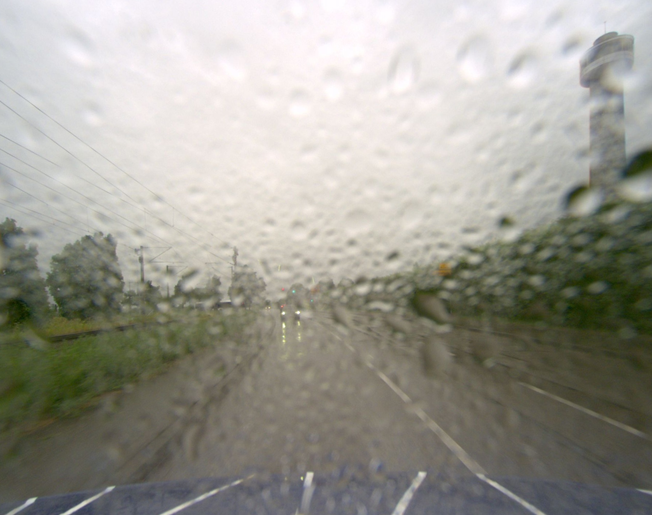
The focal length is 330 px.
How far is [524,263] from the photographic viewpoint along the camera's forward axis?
48.1 feet

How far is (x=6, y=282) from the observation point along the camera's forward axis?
20.4m

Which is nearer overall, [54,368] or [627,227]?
[54,368]

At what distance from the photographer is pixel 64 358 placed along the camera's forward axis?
5.74 metres

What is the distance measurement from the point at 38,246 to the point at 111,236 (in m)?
11.1

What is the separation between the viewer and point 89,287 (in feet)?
99.7

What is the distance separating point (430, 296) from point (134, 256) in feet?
83.5

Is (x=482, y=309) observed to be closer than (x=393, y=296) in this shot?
Yes

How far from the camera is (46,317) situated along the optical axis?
70.3ft

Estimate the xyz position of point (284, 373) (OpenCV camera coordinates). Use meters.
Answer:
(-1.01, 2.78, 7.60)

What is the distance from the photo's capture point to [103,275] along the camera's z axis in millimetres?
31547

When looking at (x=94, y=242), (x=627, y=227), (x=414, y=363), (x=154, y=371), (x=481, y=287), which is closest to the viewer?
(x=154, y=371)

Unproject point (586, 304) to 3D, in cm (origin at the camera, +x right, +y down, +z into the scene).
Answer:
(855, 161, 1127)

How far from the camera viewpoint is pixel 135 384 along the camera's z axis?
18.7 ft

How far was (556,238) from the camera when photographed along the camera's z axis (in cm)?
1262

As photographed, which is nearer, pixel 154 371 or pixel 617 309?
pixel 154 371

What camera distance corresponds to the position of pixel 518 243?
49.2ft

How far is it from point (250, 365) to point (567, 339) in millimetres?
11314

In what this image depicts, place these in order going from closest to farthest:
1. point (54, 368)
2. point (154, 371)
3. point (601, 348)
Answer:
point (54, 368)
point (154, 371)
point (601, 348)

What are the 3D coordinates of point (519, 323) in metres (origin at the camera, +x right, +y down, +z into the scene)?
(8.55, 3.02, 14.87)

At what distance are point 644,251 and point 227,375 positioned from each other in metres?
11.1

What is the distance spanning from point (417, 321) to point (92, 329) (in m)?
21.1

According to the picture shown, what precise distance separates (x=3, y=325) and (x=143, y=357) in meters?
21.5
